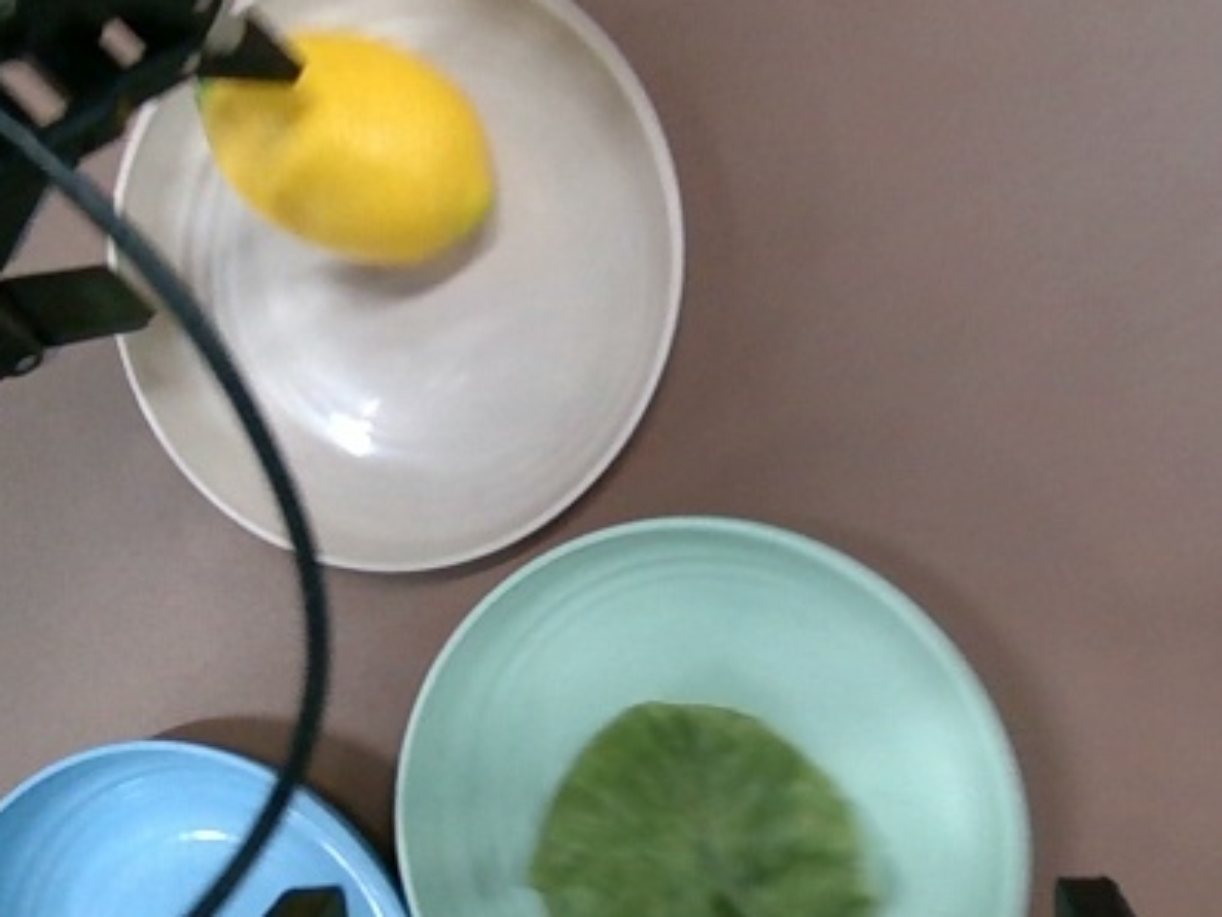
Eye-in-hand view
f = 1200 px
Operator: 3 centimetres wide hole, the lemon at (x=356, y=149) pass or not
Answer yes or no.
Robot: No.
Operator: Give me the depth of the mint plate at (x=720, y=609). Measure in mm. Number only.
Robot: 372
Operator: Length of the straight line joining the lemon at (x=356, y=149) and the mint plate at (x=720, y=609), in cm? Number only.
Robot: 17.1
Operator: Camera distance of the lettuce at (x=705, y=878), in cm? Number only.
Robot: 36.9
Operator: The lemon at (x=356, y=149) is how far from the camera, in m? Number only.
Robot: 0.334
